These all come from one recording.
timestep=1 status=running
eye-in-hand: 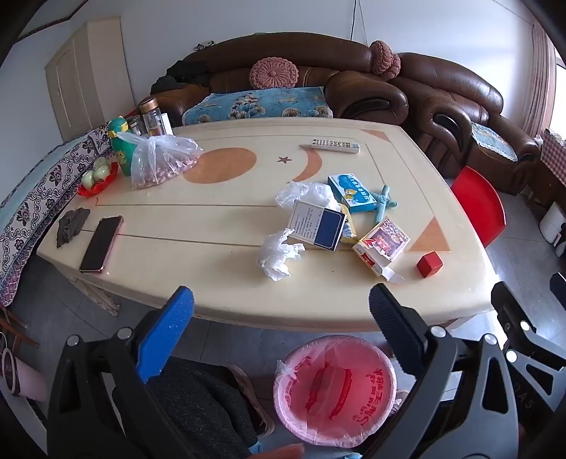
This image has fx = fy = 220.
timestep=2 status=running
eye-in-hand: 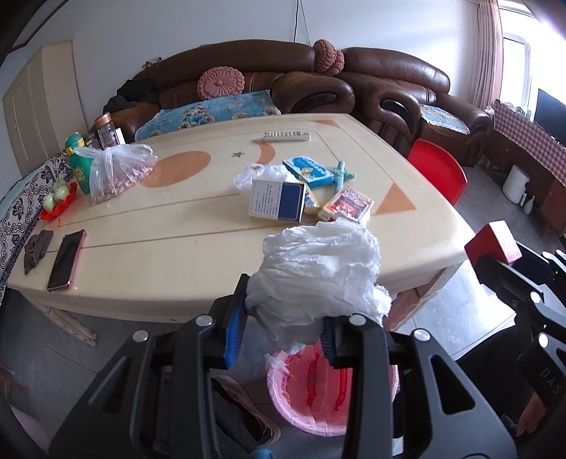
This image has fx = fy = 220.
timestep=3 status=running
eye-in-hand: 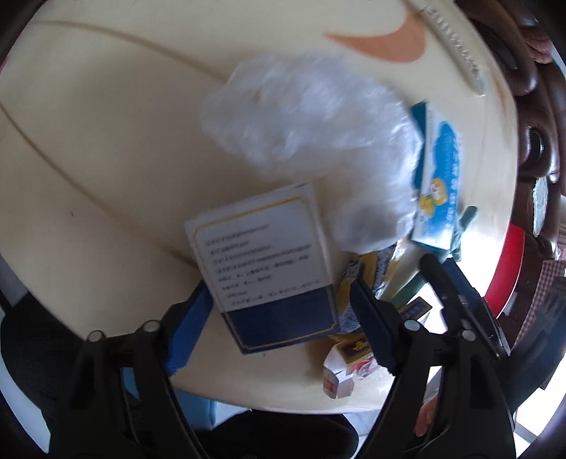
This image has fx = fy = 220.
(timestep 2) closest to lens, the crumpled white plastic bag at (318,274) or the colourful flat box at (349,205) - the crumpled white plastic bag
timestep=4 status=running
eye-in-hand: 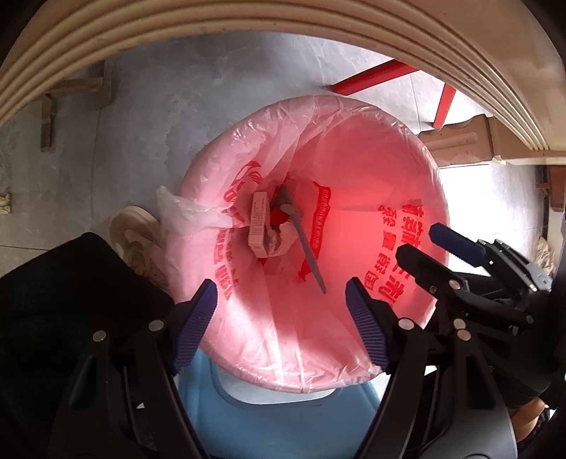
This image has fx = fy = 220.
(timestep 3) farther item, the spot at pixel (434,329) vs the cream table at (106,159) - the spot at pixel (434,329)
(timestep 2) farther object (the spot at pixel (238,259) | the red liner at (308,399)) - the red liner at (308,399)
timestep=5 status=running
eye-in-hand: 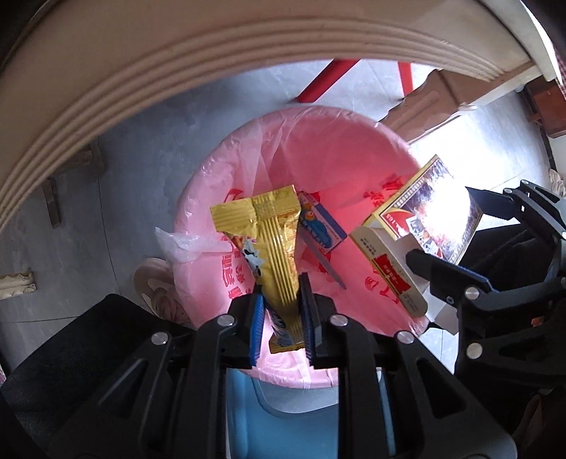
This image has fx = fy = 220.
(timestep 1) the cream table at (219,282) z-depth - 31.3 centimetres
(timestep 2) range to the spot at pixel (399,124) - 123.9 centimetres
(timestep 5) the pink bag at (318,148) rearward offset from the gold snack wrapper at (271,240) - 12.4 centimetres
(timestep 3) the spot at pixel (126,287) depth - 10.7 centimetres
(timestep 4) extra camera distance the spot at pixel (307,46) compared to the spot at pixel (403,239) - 14.4 centimetres
